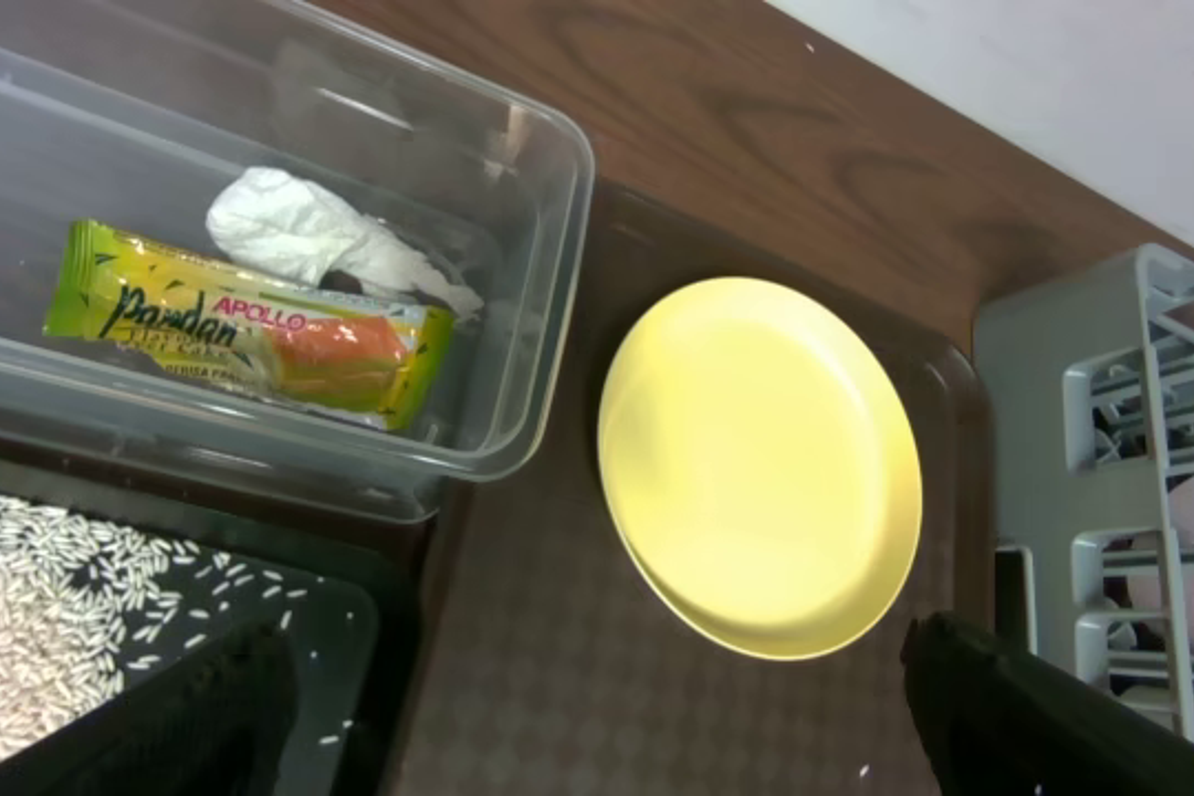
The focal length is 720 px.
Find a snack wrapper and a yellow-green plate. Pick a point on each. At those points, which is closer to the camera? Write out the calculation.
Snack wrapper: pixel (264, 334), depth ≈ 27.0 cm
Yellow-green plate: pixel (759, 463), depth ≈ 36.5 cm
Comparison: 27.0 < 36.5
Answer: snack wrapper
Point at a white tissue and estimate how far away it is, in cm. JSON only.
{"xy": [288, 231], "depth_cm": 26.9}
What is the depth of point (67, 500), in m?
0.246
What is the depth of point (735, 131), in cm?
42.9
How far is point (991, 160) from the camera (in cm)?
53.0
